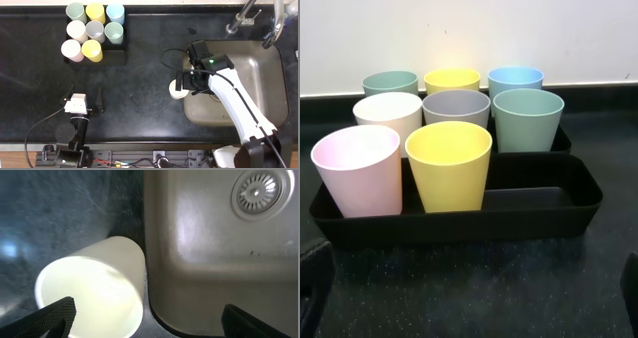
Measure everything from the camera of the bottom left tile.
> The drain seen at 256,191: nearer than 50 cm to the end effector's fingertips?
Yes
